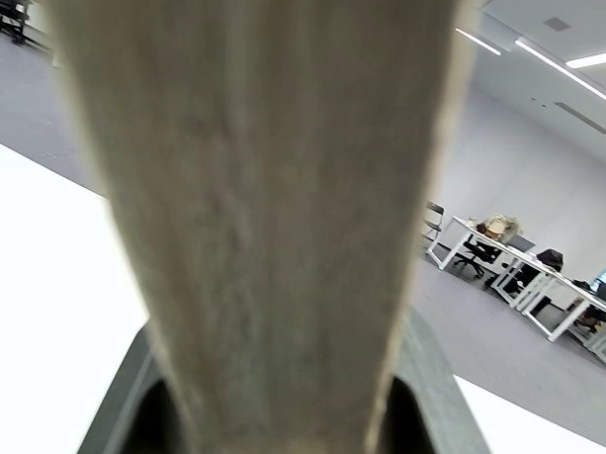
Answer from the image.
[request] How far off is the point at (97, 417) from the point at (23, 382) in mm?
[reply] Approx. 256 millimetres
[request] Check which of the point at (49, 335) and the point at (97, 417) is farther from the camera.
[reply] The point at (49, 335)
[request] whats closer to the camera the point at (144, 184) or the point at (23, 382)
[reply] The point at (144, 184)
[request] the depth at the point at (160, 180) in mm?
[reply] Approx. 43 millimetres
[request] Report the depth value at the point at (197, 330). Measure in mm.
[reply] Approx. 50 millimetres
